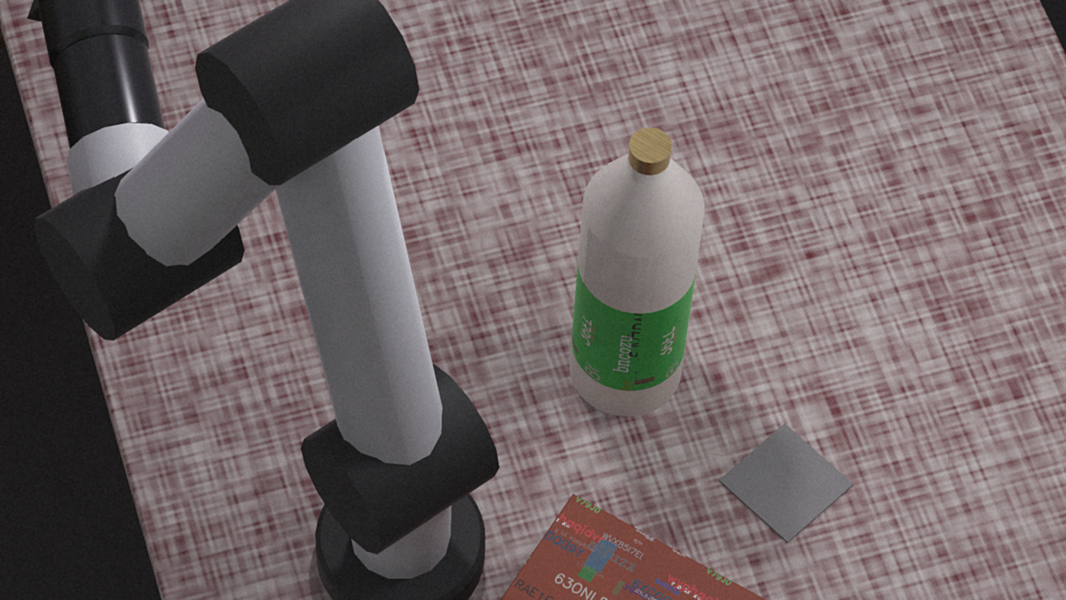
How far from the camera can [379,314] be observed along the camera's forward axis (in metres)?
2.18

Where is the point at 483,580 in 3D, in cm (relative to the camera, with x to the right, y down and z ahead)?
(-3.8, 21.1, 246.0)

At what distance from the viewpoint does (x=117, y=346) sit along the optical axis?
2555mm

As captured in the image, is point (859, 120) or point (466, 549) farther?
point (859, 120)

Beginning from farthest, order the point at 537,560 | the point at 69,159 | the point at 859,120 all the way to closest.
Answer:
the point at 859,120 → the point at 537,560 → the point at 69,159

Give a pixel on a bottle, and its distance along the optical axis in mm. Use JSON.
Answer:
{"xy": [635, 279], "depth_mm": 2365}

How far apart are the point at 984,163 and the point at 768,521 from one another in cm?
38.4

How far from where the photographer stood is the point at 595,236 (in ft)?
7.71

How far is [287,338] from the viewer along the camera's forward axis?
2.56 metres

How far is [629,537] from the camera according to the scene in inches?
94.60

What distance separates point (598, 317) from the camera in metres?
2.43

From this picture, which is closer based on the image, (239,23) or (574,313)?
(574,313)

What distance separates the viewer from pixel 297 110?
6.617 feet

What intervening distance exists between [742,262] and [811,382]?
12.1 cm

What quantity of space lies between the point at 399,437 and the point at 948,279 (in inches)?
22.00

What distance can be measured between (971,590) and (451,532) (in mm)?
395

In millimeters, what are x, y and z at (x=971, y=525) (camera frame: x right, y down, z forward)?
(335, 172, 2498)

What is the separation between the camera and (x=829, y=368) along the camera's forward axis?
256.6 cm
